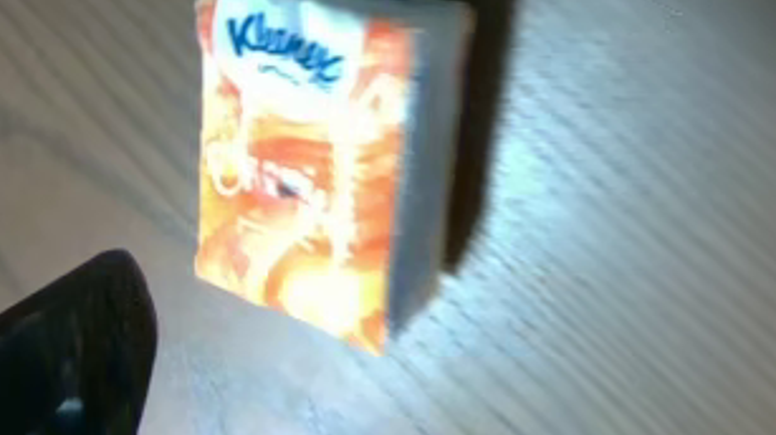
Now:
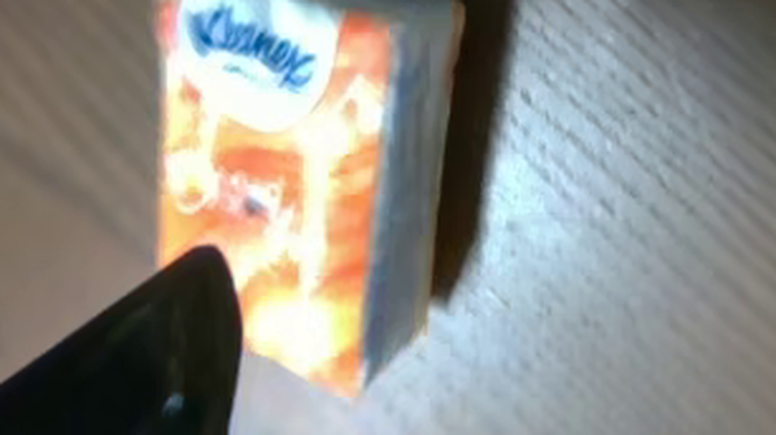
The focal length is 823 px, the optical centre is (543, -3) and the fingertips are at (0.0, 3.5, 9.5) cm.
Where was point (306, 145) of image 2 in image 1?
[335, 134]
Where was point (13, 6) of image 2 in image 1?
[48, 10]
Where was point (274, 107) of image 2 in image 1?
[306, 101]
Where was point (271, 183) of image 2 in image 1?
[304, 167]
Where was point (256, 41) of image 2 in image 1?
[288, 43]
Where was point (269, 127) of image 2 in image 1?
[301, 119]
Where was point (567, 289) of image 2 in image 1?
[564, 255]
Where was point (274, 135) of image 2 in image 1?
[306, 126]
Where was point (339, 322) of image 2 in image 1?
[367, 288]
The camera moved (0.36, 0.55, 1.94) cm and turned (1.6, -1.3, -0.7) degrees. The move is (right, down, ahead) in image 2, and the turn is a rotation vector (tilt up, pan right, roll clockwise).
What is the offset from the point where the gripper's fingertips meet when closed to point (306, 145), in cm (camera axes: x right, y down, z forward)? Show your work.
In image 1: (335, 134)
Lens distortion: small
Without the rotation = (335, 134) rotated by (-1.6, 1.3, 0.7) degrees = (352, 154)
Parallax in x = 352 - 306 = 46 px
Pixels from centre = 352 - 543 = -191 px
Depth = (focal length × move right - pixels from centre × move ahead) / parallax = (823 × 0.36 - (-191) × 1.94) / 46 = (296.28 - (-370.54)) / 46 = 666.82 / 46 = 14.5 cm
Right of the camera = (x - centre x) × depth / focal length = (306 - 543) × 14.5 / 823 = -4.2 cm
Down from the camera = (y - centre y) × depth / focal length = (145 - (-3)) × 14.5 / 823 = 2.6 cm
From the fingertips = (right, down, depth) - fingertips = (-4.2, 2.6, 14.5) - (0.0, 3.5, 9.5) = (-4.2, -0.9, 5.0) cm
Between the fingers? no
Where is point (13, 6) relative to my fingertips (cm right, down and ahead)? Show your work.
In image 1: (48, 10)
Lens distortion: small
Without the rotation = (48, 10) rotated by (-1.6, 1.3, 0.7) degrees = (72, 27)
Parallax in x = 72 - 13 = 59 px
Pixels from centre = 72 - 543 = -471 px
Depth = (focal length × move right - pixels from centre × move ahead) / parallax = (823 × 0.36 - (-471) × 1.94) / 59 = (296.28 - (-913.74)) / 59 = 1210.02 / 59 = 20.5 cm
Right of the camera = (x - centre x) × depth / focal length = (13 - 543) × 20.5 / 823 = -13.2 cm
Down from the camera = (y - centre y) × depth / focal length = (6 - (-3)) × 20.5 / 823 = 0.2 cm
From the fingertips = (right, down, depth) - fingertips = (-13.2, 0.2, 20.5) - (0.0, 3.5, 9.5) = (-13.2, -3.3, 11.0) cm
Between the fingers? no
